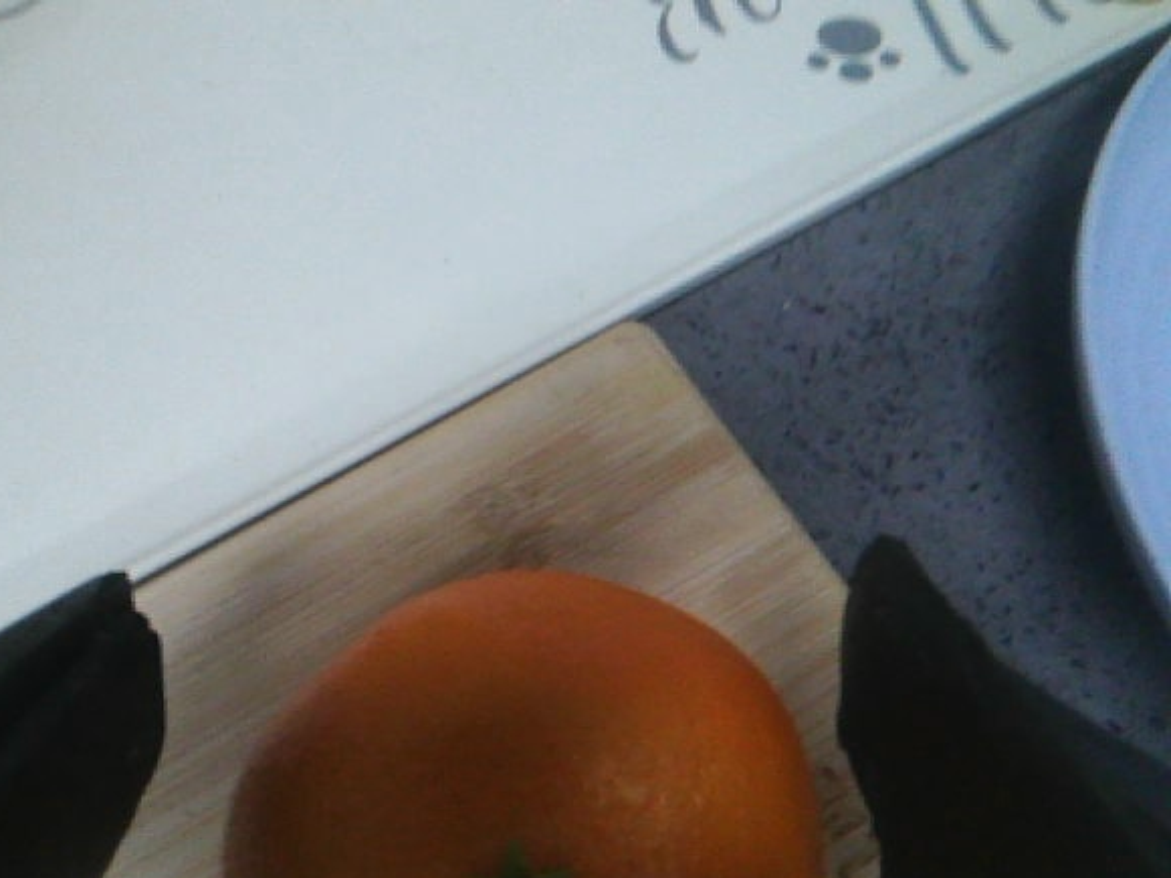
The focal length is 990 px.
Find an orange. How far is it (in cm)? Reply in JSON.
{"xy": [540, 772], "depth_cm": 10.7}
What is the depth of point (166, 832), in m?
0.16
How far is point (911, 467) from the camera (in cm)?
19.4
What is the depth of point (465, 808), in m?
0.11
